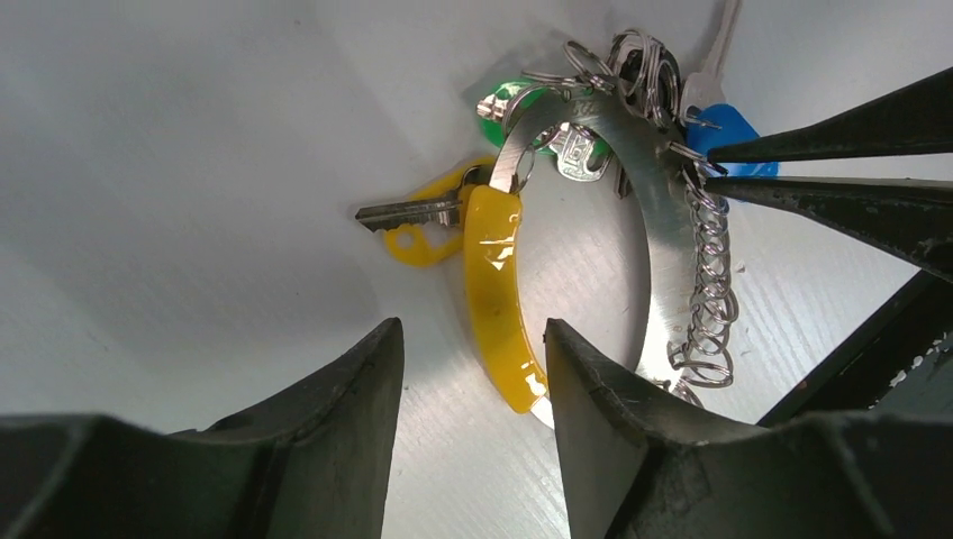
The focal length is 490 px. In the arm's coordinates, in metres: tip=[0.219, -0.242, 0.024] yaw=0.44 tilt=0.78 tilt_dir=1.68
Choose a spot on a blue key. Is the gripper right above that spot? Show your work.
Blue key: pixel (706, 137)
Where the gripper would land: (461, 319)
Offset right in the image ≈ 0.085 m
Offset up in the image ≈ 0.061 m
Image right, in the arm's axes = (cos(yaw), sin(yaw)) = (cos(0.44), sin(0.44)) = (0.905, 0.426)
Image up, in the arm's axes = (-sin(yaw), cos(yaw)) = (-0.426, 0.905)
Move = offset right × image right + offset up × image up = 0.085 × (0.905, 0.426) + 0.061 × (-0.426, 0.905) = (0.051, 0.091) m
Target = tip + move = (0.219, -0.242) + (0.051, 0.091) = (0.270, -0.151) m
Length of the move = √(0.051² + 0.091²) = 0.104 m
Lined up (within 0.02 m)? 0.104 ≥ 0.02, so no
